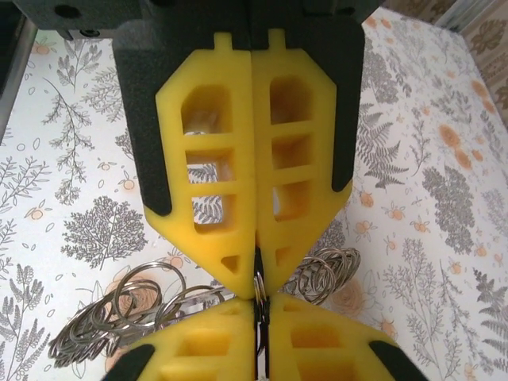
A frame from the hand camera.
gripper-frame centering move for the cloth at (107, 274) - left by 116 mm; down by 89 mm
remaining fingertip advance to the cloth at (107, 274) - 122 mm
